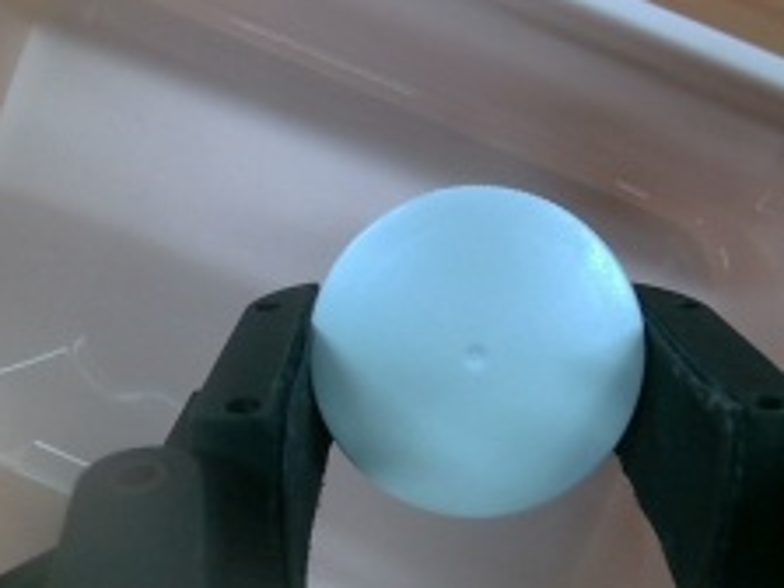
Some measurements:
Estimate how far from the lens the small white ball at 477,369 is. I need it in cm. 8.9 cm
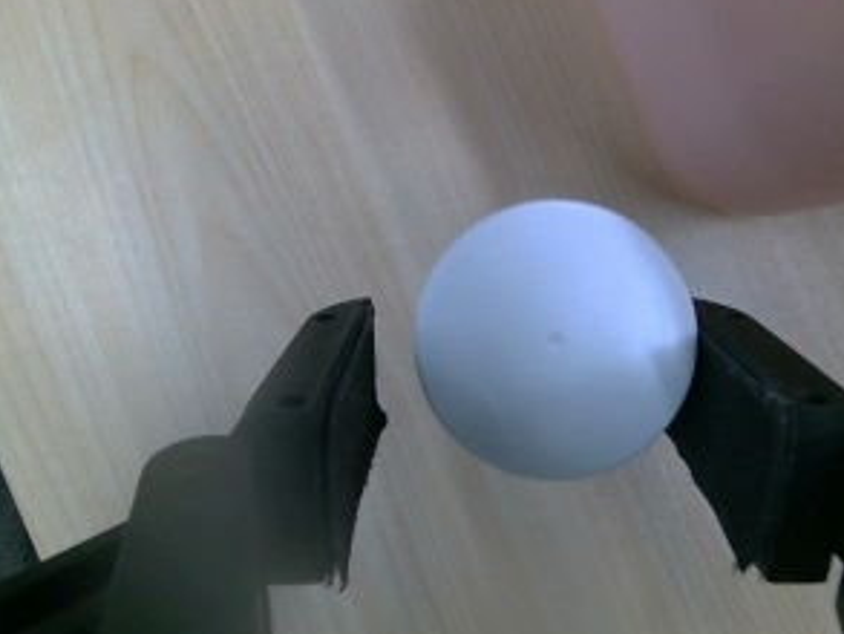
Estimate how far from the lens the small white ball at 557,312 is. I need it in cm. 8.5 cm
